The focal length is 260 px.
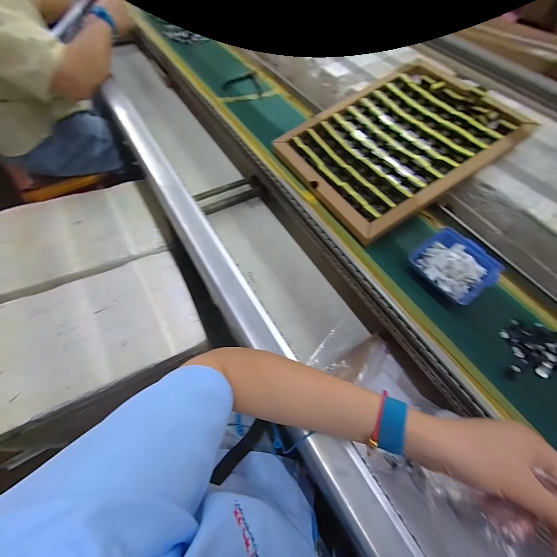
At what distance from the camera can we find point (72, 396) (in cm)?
52.3

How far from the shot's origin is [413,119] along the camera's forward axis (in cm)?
51.5

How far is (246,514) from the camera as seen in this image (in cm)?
19.3

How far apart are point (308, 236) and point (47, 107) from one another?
2.929 ft

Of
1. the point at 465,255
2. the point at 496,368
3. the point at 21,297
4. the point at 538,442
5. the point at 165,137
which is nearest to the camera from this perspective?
the point at 538,442

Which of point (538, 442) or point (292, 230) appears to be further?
point (292, 230)

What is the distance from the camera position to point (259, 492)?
0.365 metres

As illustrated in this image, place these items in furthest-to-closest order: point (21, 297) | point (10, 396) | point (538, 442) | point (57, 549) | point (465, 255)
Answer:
point (21, 297), point (10, 396), point (465, 255), point (538, 442), point (57, 549)

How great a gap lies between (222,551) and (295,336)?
0.328 m

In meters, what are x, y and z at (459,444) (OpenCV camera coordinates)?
(0.141, 0.130, 0.206)

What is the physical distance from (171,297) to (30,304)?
0.314 metres

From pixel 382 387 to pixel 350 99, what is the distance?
565 mm

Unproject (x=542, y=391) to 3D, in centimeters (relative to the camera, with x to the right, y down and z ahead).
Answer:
(38.6, 16.4, 38.4)

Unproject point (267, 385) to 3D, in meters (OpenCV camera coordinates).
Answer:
(-0.011, 0.106, 0.262)

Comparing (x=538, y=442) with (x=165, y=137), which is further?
(x=165, y=137)

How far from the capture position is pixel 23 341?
0.557 m

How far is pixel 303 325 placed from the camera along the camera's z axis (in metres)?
0.474

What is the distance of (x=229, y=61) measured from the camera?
795 millimetres

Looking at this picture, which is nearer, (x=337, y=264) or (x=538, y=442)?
(x=538, y=442)

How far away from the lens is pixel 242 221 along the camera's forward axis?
1.995ft

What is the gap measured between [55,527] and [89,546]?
1.5cm

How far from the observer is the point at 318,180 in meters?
0.484

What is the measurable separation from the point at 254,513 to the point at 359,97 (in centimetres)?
68.6
